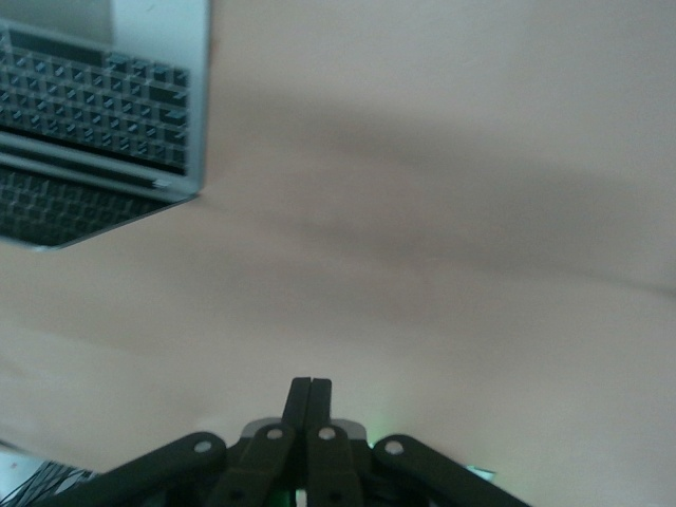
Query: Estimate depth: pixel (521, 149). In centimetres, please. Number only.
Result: 36.9
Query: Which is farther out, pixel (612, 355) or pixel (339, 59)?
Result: pixel (612, 355)
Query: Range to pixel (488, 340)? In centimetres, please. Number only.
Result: 47.1
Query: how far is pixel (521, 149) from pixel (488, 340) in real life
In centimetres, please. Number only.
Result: 22.0
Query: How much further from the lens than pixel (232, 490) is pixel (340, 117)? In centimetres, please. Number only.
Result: 28.8
